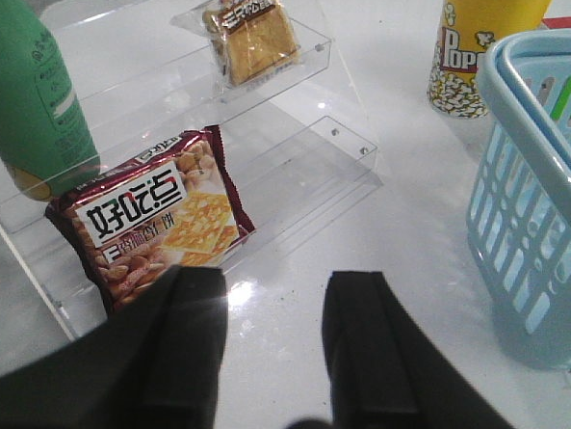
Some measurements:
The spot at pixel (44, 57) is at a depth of 29.7 cm.
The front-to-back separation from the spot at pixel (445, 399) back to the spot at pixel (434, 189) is 44.4 cm.
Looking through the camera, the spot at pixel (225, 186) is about 41.6 cm away.
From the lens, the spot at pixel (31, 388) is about 6.6 cm away.
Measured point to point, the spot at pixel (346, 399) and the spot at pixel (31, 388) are 4.8 cm apart.
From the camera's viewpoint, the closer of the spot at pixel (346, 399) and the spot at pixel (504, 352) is the spot at pixel (346, 399).
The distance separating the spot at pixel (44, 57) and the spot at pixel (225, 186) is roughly 17.3 cm.
